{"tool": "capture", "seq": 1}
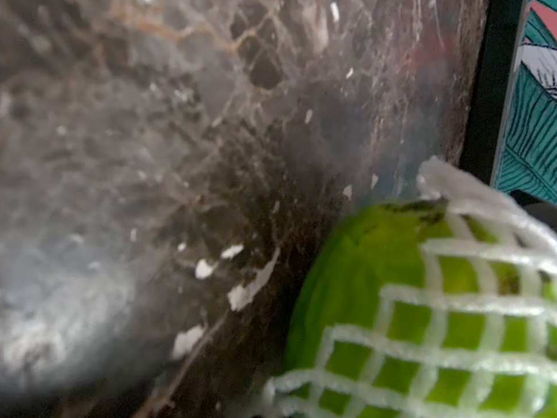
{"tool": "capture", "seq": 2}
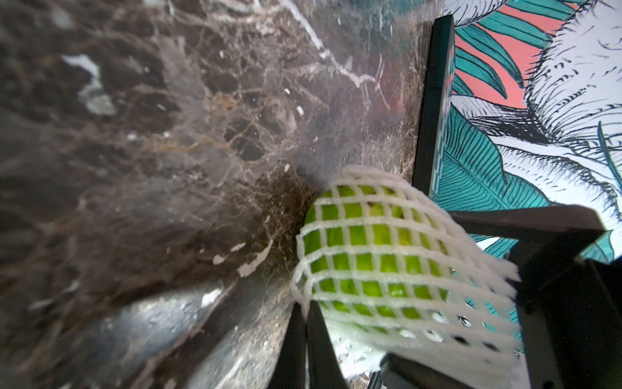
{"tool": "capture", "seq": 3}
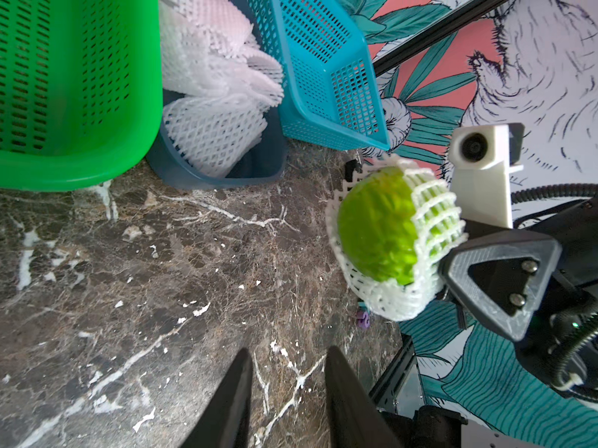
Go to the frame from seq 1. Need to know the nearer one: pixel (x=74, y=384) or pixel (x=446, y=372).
Pixel (x=74, y=384).
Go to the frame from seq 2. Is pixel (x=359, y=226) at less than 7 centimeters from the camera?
Nope.
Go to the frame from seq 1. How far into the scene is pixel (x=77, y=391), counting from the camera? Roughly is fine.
~6 centimeters.
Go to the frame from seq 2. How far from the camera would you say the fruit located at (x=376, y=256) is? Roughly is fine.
~9 centimeters.
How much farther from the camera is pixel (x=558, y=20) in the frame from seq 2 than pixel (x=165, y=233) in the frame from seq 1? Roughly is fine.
35 centimeters.
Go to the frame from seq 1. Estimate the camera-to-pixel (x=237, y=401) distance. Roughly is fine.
~9 centimeters.
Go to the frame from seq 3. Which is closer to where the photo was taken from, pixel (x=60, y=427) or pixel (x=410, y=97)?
Pixel (x=60, y=427).
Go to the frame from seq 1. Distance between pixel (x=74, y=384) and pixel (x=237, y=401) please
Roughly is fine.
~5 centimeters.
